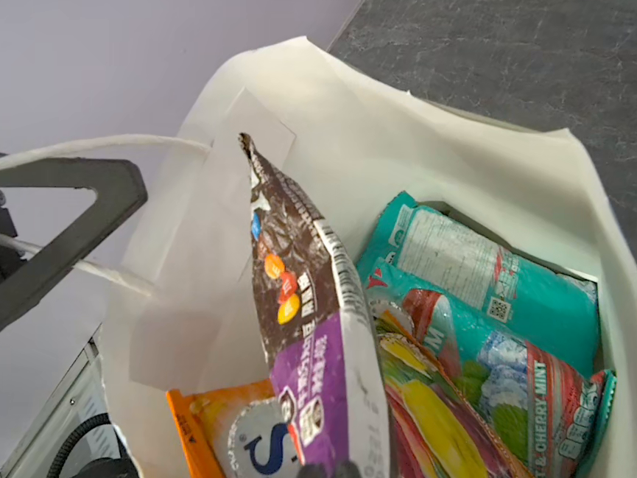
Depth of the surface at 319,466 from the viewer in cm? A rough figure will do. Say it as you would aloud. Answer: nine centimetres
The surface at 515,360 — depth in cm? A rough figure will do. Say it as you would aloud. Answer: twenty-four centimetres
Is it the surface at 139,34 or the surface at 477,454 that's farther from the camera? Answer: the surface at 139,34
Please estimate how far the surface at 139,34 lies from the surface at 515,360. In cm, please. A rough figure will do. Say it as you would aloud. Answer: forty-eight centimetres
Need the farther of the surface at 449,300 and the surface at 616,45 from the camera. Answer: the surface at 616,45
